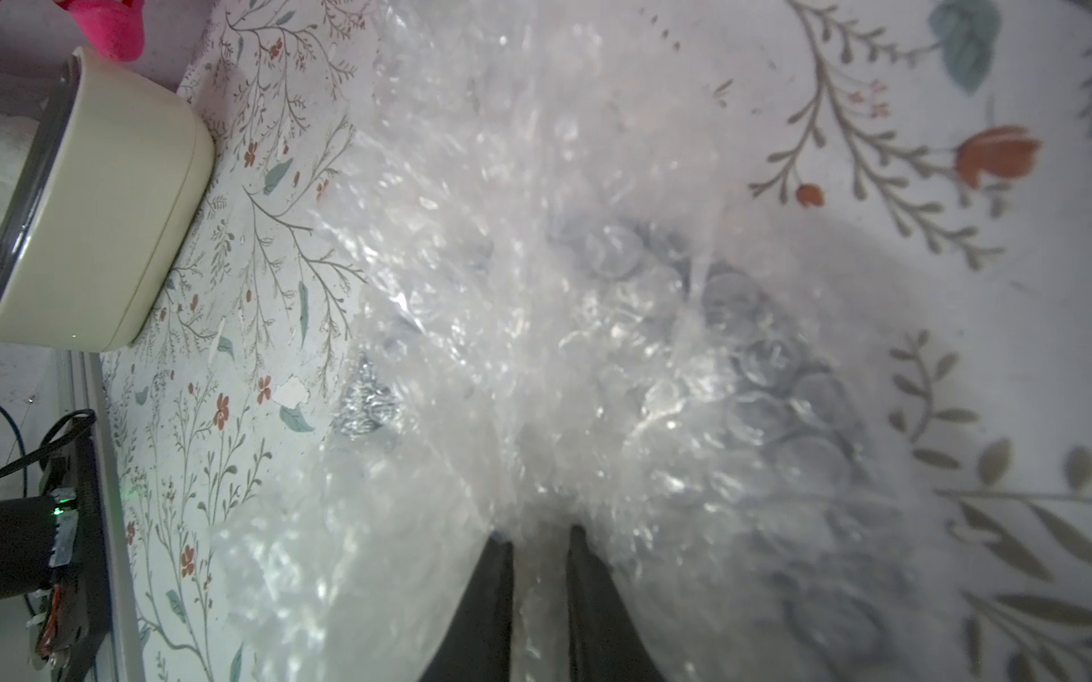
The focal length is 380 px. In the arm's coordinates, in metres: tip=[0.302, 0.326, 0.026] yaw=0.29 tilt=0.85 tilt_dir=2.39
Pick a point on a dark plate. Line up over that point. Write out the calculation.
Dark plate: at (768, 365)
Where the gripper would land: (548, 549)
Offset right in the image ≈ 0.053 m
Offset up in the image ≈ 0.042 m
Image right, in the arm's axes = (cos(yaw), sin(yaw)) = (cos(0.29), sin(0.29)) = (0.958, 0.286)
Image up, in the arm's axes = (-sin(yaw), cos(yaw)) = (-0.286, 0.958)
Move = offset right · image right + offset up · image up = 0.053 · (0.958, 0.286) + 0.042 · (-0.286, 0.958) = (0.039, 0.055) m
Target = tip + move = (0.302, 0.326) + (0.039, 0.055) = (0.341, 0.381) m
Distance to move = √(0.039² + 0.055²) = 0.067 m
Lined up already (within 0.02 m)? 0.067 ≥ 0.02, so no
